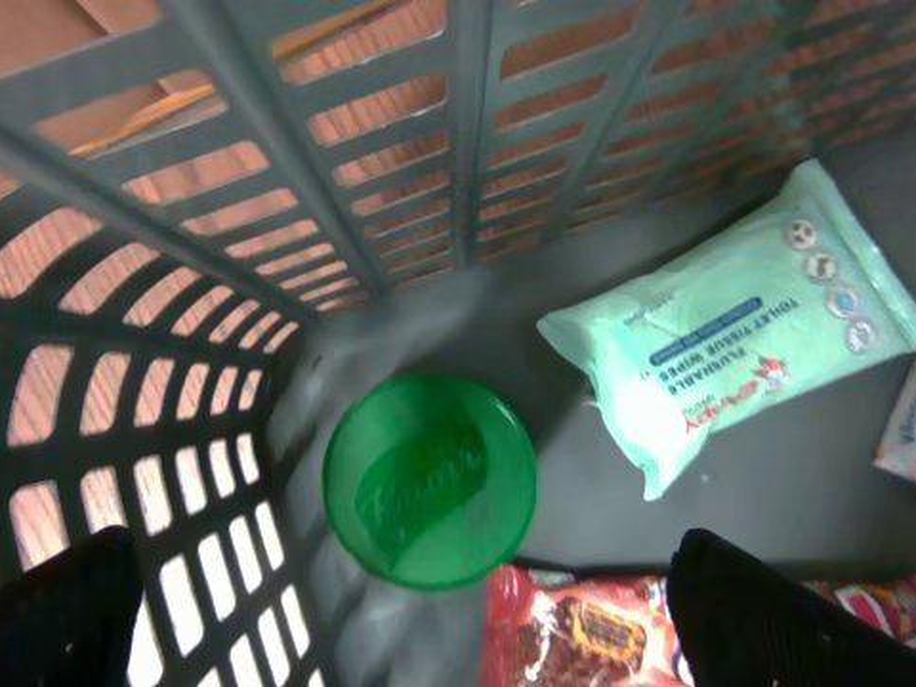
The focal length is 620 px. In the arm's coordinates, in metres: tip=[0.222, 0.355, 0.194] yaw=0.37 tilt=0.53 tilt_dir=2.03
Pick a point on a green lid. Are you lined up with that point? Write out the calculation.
Green lid: at (430, 451)
Where the gripper would land: (410, 480)
Gap right in the picture: about 0.006 m
Gap up in the picture: about 0.008 m
Picture right, in the arm's axes = (cos(yaw), sin(yaw)) = (cos(0.37), sin(0.37)) = (0.932, 0.362)
Picture up, in the arm's axes = (-sin(yaw), cos(yaw)) = (-0.362, 0.932)
Move = gap right * picture right + gap up * picture up = 0.006 * (0.932, 0.362) + 0.008 * (-0.362, 0.932) = (0.003, 0.010) m
Target = tip + move = (0.222, 0.355) + (0.003, 0.010) = (0.225, 0.365) m
Length of the move = sqrt(0.003^2 + 0.010^2) = 0.010 m
Lined up (within 0.02 m)? 0.010 < 0.02, so yes
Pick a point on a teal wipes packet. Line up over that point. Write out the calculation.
Teal wipes packet: at (779, 308)
Where the gripper would land: (410, 480)
Gap right in the picture: about 0.140 m
Gap up in the picture: about 0.058 m
Picture right, in the arm's axes = (cos(yaw), sin(yaw)) = (cos(0.37), sin(0.37)) = (0.932, 0.362)
Picture up, in the arm's axes = (-sin(yaw), cos(yaw)) = (-0.362, 0.932)
Move = gap right * picture right + gap up * picture up = 0.140 * (0.932, 0.362) + 0.058 * (-0.362, 0.932) = (0.109, 0.105) m
Target = tip + move = (0.222, 0.355) + (0.109, 0.105) = (0.331, 0.460) m
Length of the move = sqrt(0.109^2 + 0.105^2) = 0.151 m
Lined up before moving (within 0.02 m)? 0.151 >= 0.02, so no
